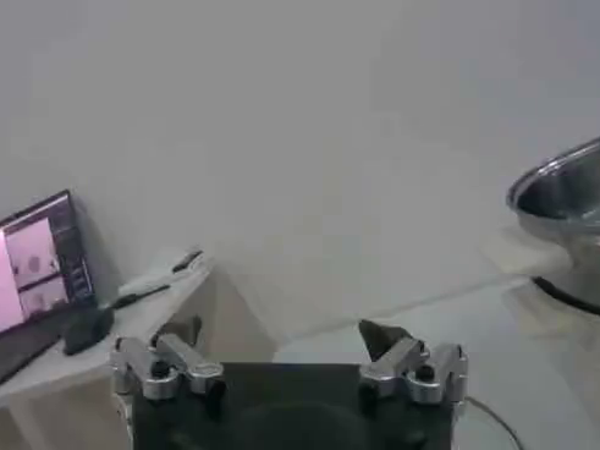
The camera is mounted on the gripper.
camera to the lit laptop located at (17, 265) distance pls approx. 815 millimetres
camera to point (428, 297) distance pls approx. 713 millimetres
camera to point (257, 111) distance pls approx. 685 millimetres
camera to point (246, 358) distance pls approx. 802 millimetres
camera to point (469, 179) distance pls approx. 654 millimetres
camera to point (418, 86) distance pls approx. 634 millimetres
